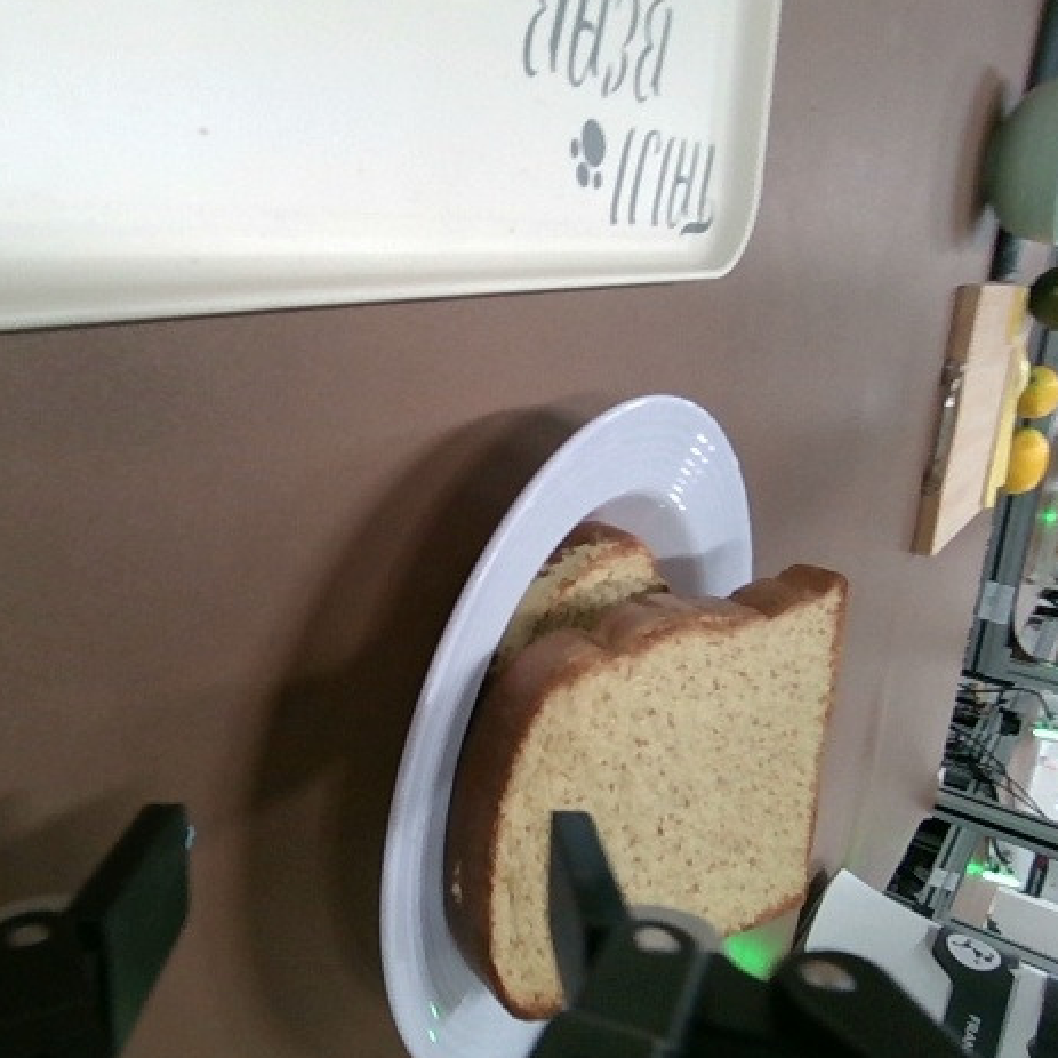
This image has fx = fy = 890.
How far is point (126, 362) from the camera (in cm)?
16.1
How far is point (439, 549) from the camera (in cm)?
24.5
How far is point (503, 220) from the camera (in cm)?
23.5
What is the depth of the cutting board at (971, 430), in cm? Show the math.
Actual size ≈ 23.0 cm
Endpoints: (953, 536), (997, 284)
Size in pixels = √((997 - 953)² + (536 - 284)²) = 256 px
Distance = focal length · actual size / size in pixels = 890 · 23.0 / 256 = 80.0 cm
